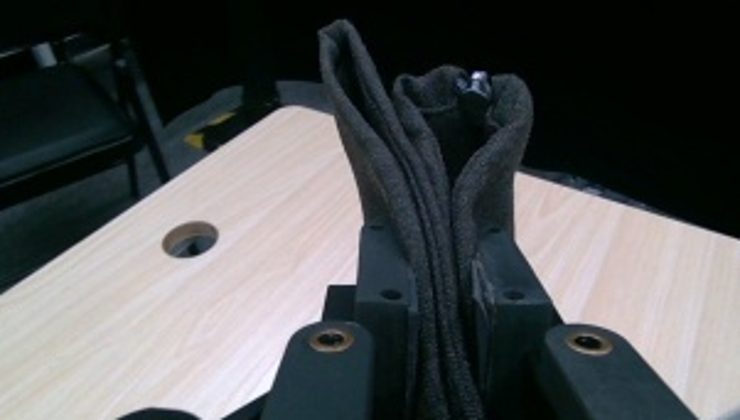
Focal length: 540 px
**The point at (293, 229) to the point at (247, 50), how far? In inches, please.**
49.6 inches

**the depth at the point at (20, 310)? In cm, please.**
42.6 centimetres

